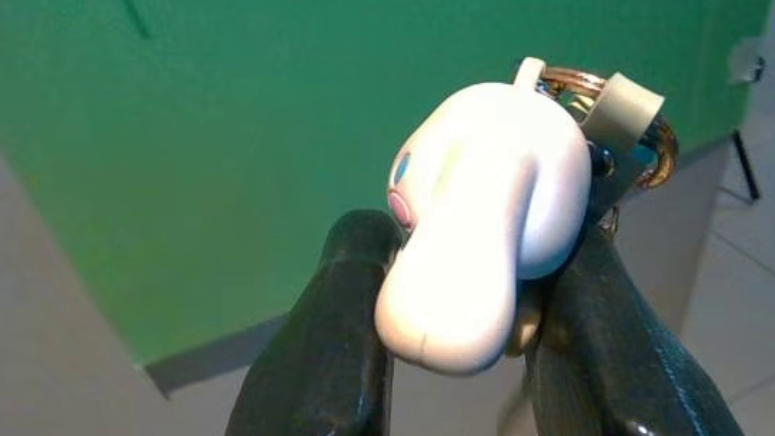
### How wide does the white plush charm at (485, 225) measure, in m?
0.027 meters

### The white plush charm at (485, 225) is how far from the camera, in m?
0.068 meters

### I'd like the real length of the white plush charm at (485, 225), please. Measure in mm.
38 millimeters

